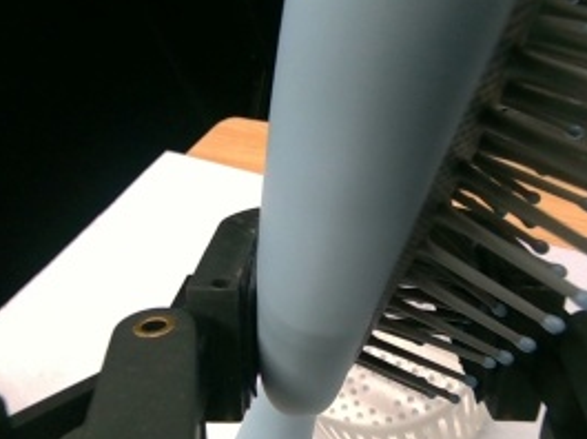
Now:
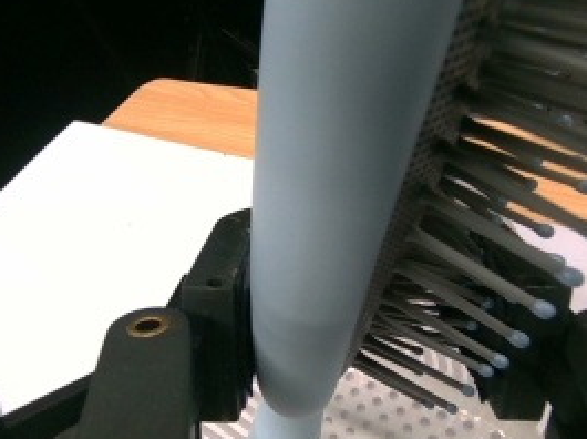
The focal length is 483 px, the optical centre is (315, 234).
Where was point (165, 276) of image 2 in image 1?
hidden
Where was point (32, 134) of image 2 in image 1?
[120, 158]
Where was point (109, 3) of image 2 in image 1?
[189, 46]
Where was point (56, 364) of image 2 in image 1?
hidden
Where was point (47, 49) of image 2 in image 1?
[136, 87]
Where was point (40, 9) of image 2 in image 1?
[133, 54]
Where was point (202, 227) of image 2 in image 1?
hidden
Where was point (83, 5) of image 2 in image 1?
[167, 49]
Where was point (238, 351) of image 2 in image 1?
on the gripper
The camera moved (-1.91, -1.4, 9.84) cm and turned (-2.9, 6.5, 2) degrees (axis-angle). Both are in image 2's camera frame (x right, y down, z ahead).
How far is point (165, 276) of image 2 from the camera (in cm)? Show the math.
Same point in image 1: hidden, so can't triangulate
Depth by eye ≈ 31.1 cm
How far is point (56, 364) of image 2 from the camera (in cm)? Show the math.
Same point in image 1: hidden, so can't triangulate
Depth by eye ≈ 28.8 cm
